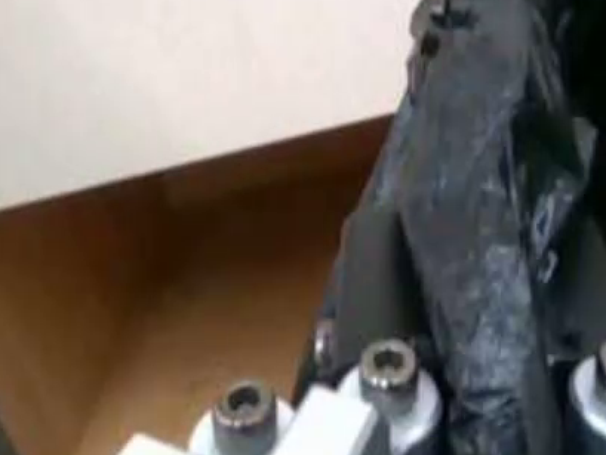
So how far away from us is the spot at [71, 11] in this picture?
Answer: ~40.3 centimeters
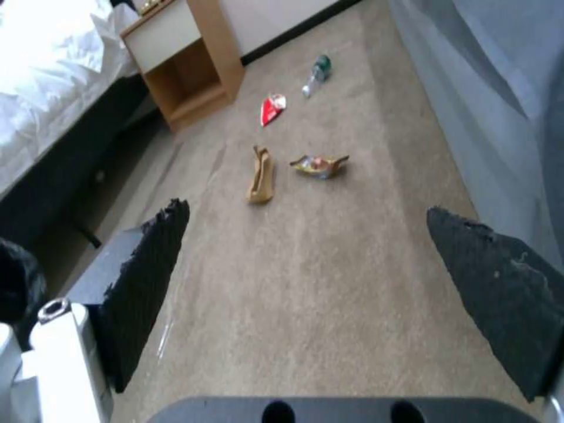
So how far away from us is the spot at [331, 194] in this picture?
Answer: ~75.0 centimeters
